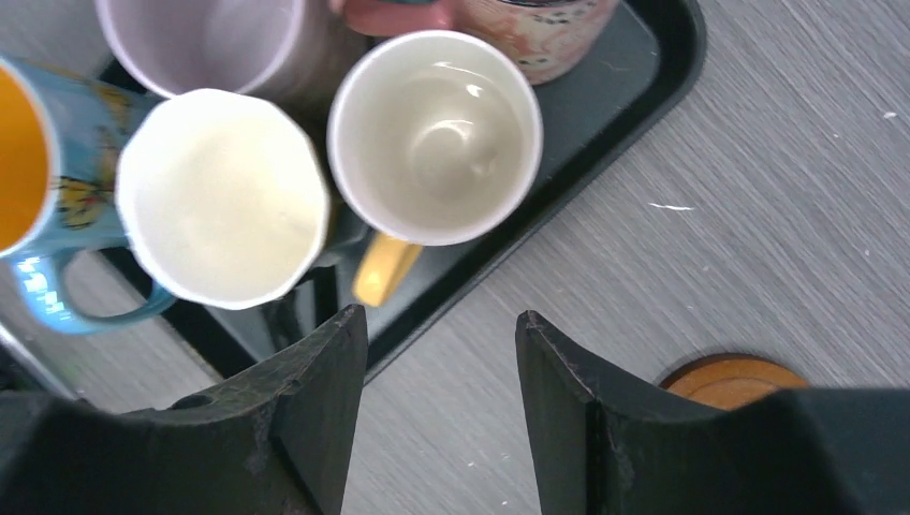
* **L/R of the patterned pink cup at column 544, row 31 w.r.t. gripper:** right
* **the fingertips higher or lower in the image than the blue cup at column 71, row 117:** lower
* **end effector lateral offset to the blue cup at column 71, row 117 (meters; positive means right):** -0.15
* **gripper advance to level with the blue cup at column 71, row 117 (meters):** 0.08
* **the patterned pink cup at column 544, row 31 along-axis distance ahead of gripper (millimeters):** 94
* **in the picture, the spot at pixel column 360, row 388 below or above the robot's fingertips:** below
